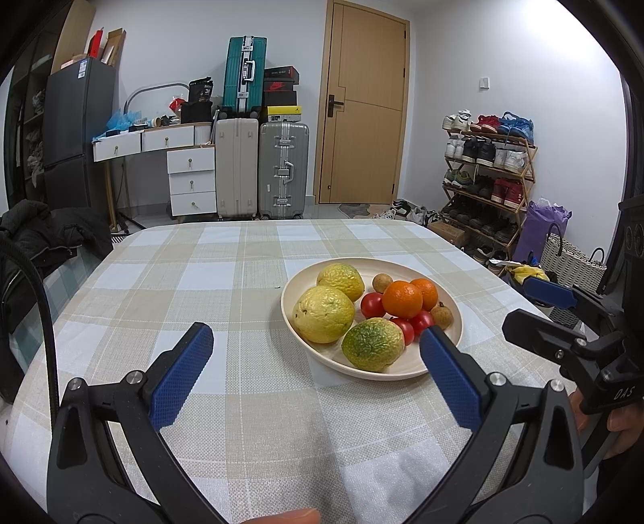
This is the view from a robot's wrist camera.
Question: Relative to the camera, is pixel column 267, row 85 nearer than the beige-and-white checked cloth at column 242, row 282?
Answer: nope

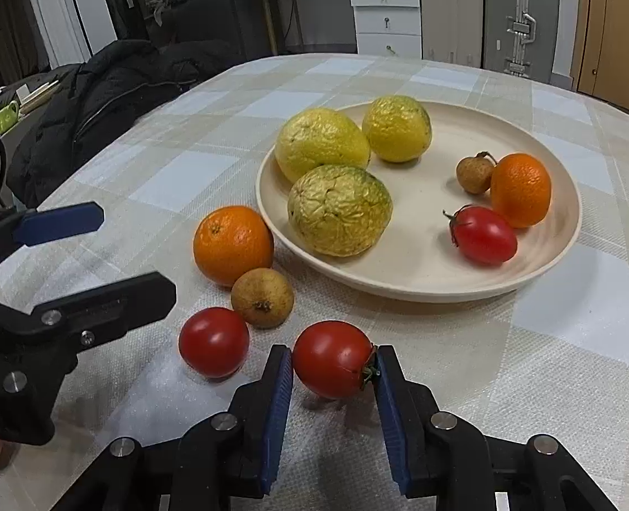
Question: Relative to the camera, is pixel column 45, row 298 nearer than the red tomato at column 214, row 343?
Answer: nope

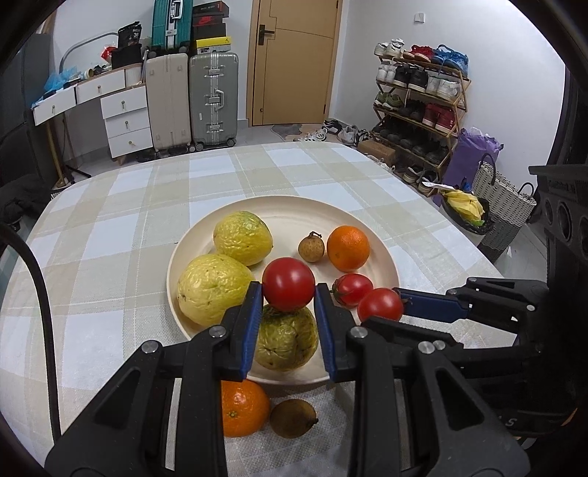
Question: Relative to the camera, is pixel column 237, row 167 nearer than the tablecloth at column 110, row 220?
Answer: nope

